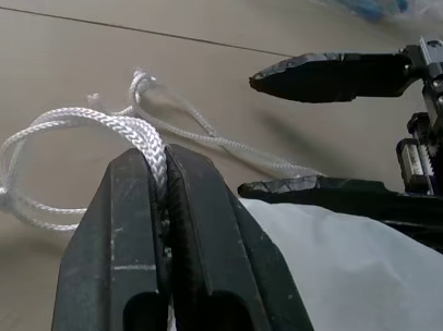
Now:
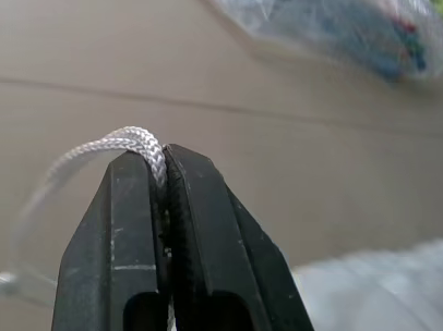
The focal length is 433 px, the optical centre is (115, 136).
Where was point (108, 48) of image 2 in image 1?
out of view
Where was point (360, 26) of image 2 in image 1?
out of view
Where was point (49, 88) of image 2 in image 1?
[6, 3]
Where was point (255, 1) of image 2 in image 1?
out of view
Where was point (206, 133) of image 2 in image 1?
[178, 58]
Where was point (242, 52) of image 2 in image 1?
out of view
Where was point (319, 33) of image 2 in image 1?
out of view
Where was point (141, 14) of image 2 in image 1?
out of view
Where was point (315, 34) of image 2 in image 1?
out of view
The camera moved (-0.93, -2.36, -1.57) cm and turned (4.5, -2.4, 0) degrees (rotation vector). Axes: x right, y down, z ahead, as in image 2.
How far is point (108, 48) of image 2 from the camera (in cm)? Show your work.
In image 1: out of view, so can't triangulate
Estimated depth ≈ 28.7 cm
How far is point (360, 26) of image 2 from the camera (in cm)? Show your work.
In image 1: out of view, so can't triangulate
Estimated depth ≈ 40.9 cm
